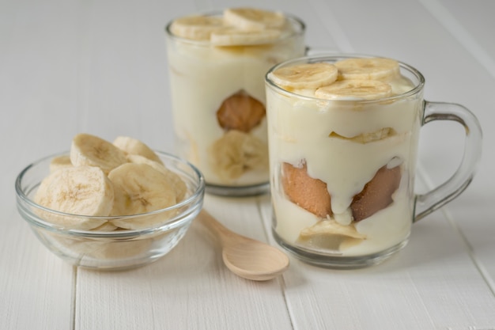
Operator: Depth of the glass bowl at pixel (x=111, y=238) from the viewer?
Robot: 23.0 inches
Operator: Give the depth of the wooden spoon relative to the camera.
Robot: 24.3 inches
Operator: Is it the case that the banana slice on pudding at pixel (x=355, y=90) lies farther from the camera than the surface at (x=9, y=136)?
Robot: no
Operator: From the camera's point of view, how much farther is the surface at (x=202, y=138) than the surface at (x=368, y=75)?
Robot: 3.7 inches
